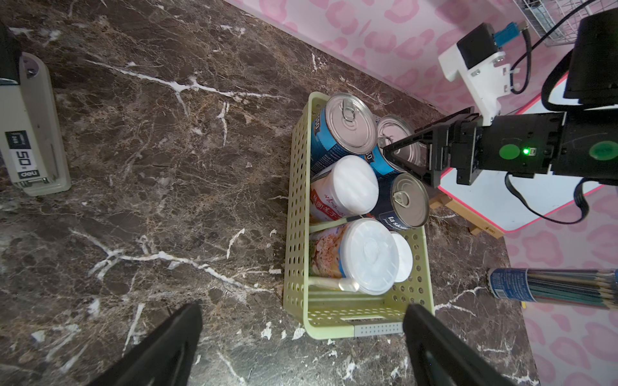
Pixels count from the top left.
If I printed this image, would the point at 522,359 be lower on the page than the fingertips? yes
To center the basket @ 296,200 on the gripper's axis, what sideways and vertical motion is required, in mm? left by 7 / down by 56
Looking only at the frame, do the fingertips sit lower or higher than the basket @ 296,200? lower
